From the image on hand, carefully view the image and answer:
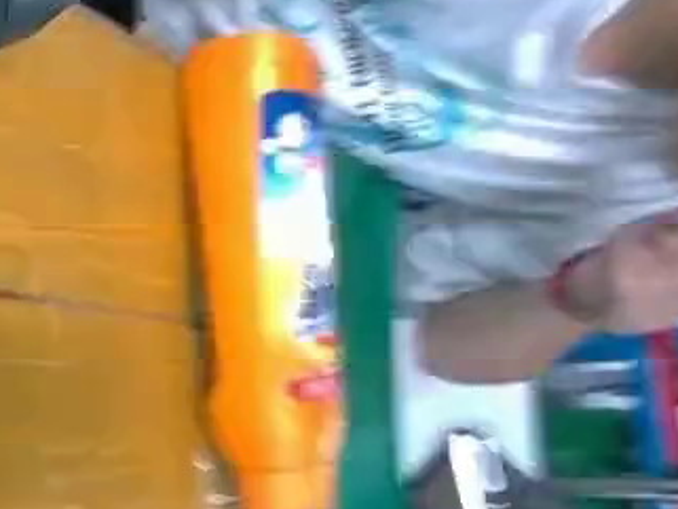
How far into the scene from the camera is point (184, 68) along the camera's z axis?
47.9 centimetres

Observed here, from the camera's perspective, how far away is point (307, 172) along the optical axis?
478 millimetres

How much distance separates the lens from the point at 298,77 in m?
0.47

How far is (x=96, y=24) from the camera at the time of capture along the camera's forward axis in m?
0.42

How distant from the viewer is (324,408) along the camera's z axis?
1.590ft
